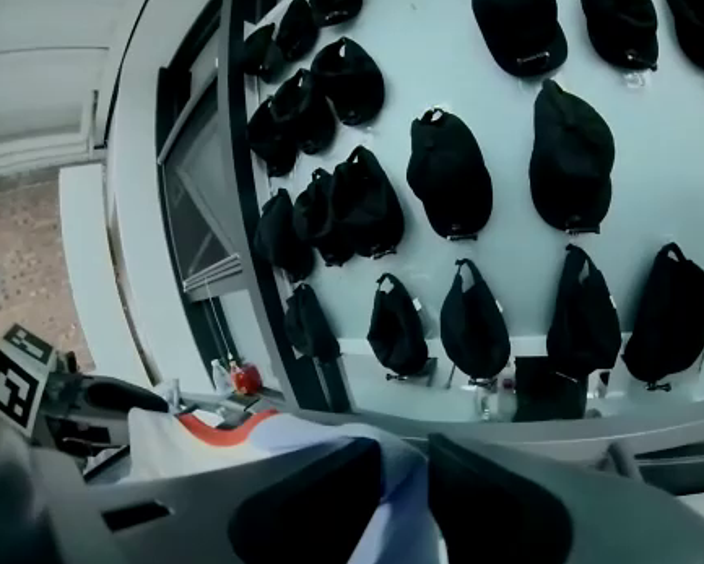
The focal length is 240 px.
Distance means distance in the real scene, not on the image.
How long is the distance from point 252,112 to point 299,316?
69.6cm

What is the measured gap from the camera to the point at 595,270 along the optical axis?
11.84 inches

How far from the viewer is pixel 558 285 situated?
0.359 m

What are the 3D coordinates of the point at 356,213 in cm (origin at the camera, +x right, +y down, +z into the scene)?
(0.8, -14.1, 50.3)

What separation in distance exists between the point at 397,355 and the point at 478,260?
28.8 centimetres

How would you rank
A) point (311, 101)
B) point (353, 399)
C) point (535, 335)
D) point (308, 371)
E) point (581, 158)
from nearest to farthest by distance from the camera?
point (581, 158) < point (535, 335) < point (311, 101) < point (308, 371) < point (353, 399)

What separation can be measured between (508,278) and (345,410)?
2.784 feet

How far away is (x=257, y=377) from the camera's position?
1.332 meters

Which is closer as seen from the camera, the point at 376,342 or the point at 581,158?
the point at 581,158

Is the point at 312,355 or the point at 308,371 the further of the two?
the point at 308,371

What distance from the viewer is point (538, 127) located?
271 mm

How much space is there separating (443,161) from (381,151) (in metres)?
0.225

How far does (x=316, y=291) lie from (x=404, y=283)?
1.011 feet

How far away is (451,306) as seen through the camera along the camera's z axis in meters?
0.435

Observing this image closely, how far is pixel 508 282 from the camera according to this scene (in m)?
0.422

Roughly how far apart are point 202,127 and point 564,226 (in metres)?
1.508

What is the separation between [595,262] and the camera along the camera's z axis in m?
0.306

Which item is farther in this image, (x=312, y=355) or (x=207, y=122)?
(x=207, y=122)

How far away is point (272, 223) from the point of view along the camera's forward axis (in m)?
0.683

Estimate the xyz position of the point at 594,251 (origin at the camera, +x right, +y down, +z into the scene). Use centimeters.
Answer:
(42.0, -7.0, 30.5)

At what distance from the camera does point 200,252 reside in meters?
1.434

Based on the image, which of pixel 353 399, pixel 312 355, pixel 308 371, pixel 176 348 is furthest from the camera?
pixel 176 348

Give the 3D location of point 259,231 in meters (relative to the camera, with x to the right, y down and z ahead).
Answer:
(-0.266, -0.145, 0.702)
